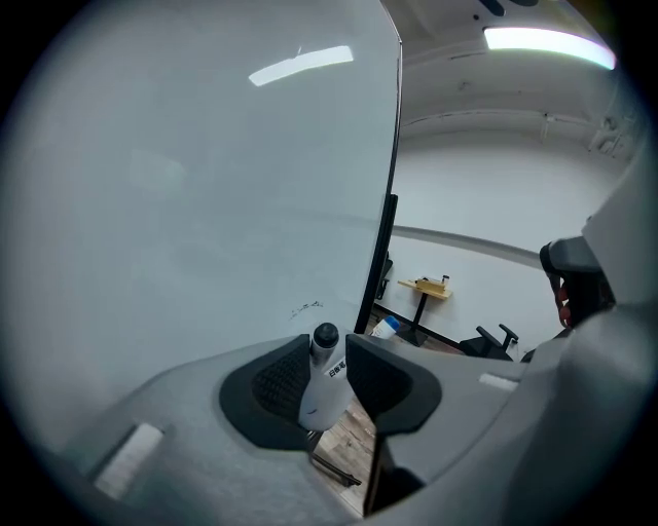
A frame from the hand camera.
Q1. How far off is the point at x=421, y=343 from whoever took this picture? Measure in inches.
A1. 70.4 inches.

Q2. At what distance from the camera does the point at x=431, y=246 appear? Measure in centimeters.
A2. 207.5 centimeters.

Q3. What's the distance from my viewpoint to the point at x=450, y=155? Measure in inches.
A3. 66.8 inches.

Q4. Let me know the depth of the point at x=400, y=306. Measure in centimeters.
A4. 242.0 centimeters.

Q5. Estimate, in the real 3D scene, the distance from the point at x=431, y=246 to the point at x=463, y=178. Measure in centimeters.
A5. 111.0 centimeters.

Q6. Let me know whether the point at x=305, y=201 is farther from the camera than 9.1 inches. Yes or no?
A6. No.

